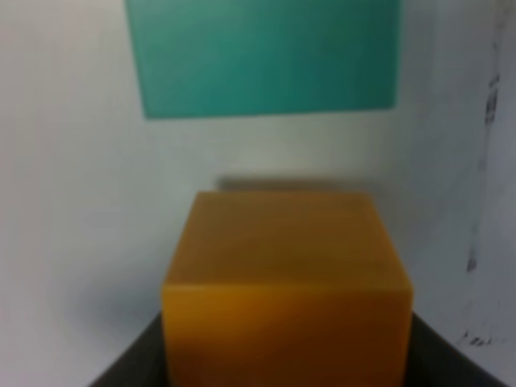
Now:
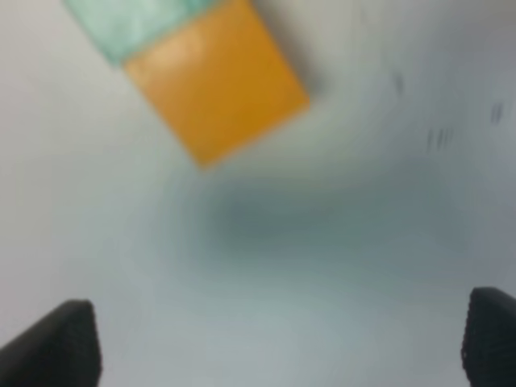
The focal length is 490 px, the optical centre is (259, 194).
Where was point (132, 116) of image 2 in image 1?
[123, 123]
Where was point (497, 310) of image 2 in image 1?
on the gripper
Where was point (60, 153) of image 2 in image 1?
[1, 129]
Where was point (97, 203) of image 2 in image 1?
[27, 208]
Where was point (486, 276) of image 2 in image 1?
out of view
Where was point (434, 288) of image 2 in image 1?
out of view
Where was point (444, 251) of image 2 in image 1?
out of view
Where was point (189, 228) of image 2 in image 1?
[137, 280]
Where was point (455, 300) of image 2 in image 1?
out of view
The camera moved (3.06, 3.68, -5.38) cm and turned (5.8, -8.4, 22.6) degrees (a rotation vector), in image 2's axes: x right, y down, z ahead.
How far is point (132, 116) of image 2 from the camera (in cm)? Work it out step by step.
In image 1: (123, 123)
Lens distortion: small
Without the rotation = (123, 123) rotated by (-5.8, 8.4, -22.6) degrees = (190, 215)
Disparity in y = 215 - 116 = 99 px
Pixels from centre = 215 - 194 = 21 px
Depth = (focal length * move down - pixels from centre * move ahead) / disparity = (490 * 3.68 - 21 * (-5.38)) / 99 = (1803.2 - (-112.98)) / 99 = 1916.18 / 99 = 19.4 cm
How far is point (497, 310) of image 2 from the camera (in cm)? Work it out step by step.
In image 1: it moves with the camera, so can't triangulate
Depth by eye ≈ 10.3 cm
